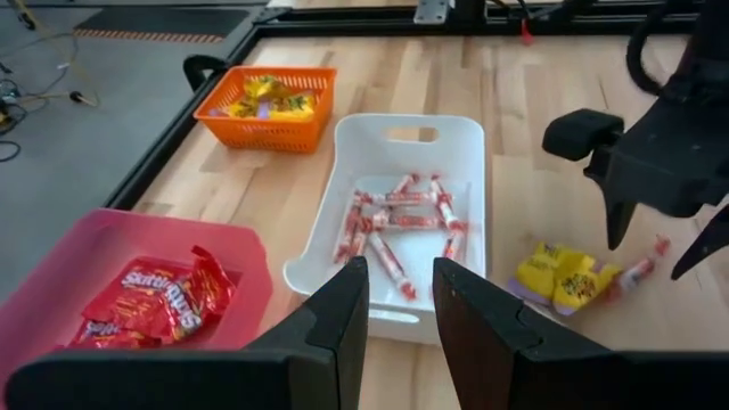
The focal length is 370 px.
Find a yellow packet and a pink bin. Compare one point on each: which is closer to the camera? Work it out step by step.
Yellow packet: pixel (586, 275), depth ≈ 29.2 cm
Pink bin: pixel (115, 235), depth ≈ 35.5 cm
Compare the depths: 29.2 < 35.5
Closer: yellow packet
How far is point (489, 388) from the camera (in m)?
0.068
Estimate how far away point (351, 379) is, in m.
0.074
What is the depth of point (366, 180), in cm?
40.6
